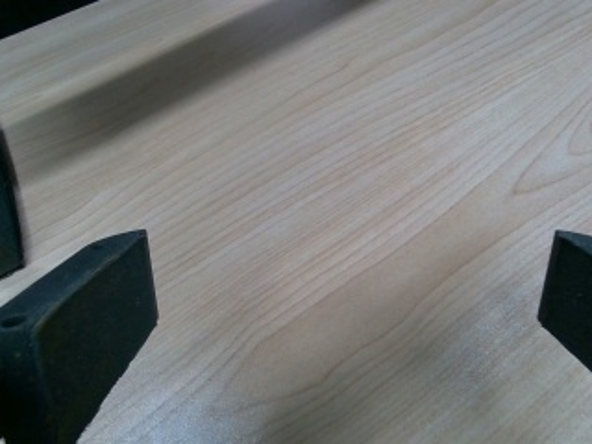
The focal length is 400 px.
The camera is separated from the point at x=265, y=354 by 0.123 m.
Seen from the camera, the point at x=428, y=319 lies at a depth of 0.120 m.
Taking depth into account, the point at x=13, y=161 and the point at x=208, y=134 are 0.106 m apart.
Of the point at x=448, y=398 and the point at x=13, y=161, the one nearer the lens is the point at x=448, y=398.
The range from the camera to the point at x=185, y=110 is 0.216 m.
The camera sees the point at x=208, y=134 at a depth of 0.200 m.
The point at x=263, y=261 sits 0.146 m from the camera.
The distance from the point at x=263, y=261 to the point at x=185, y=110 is 0.113 m.
